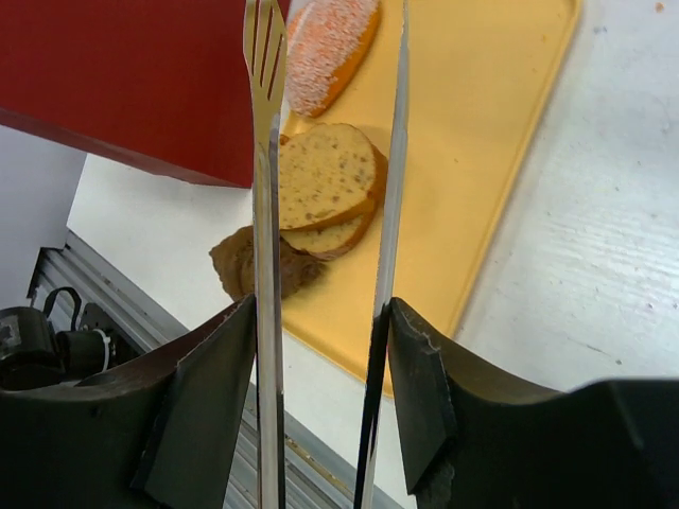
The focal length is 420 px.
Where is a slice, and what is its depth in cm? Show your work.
Location: (329, 182)
Edges: (329, 125), (329, 226)
Apparent size = 226 - 125 = 101 px
Actual size ≈ 7.5 cm
Distance from the camera = focal length * actual size / apparent size = 420 * 7.5 / 101 = 31.2 cm
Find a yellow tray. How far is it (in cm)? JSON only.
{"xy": [486, 57], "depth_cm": 29.3}
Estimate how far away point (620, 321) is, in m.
0.23
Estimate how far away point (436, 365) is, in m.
0.09
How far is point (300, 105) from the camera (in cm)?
35.9
